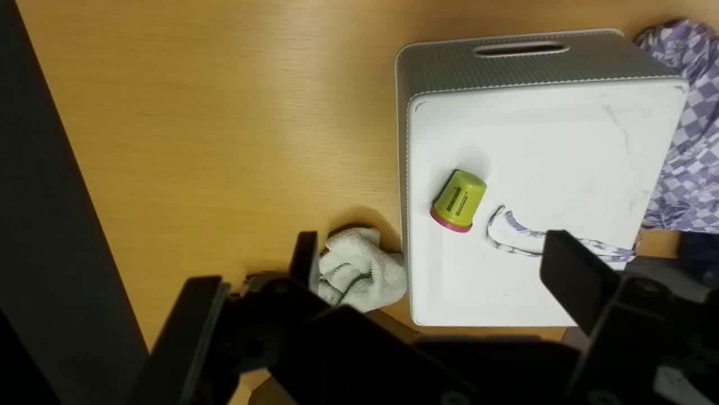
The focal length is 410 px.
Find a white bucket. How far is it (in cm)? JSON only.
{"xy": [539, 140], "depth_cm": 43.8}
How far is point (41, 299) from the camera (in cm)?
87.1
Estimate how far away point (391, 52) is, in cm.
55.5
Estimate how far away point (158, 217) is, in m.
0.74
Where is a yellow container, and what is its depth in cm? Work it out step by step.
Location: (459, 199)
Endpoints: (446, 227), (468, 172)
Size in pixels = √((468 - 446)² + (227 - 172)²) = 59 px
Physical size ≈ 6.6 cm
Distance = focal length · physical size / size in pixels = 410 · 6.6 / 59 = 45.9 cm
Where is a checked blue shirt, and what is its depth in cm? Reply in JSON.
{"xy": [694, 152], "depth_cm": 47.8}
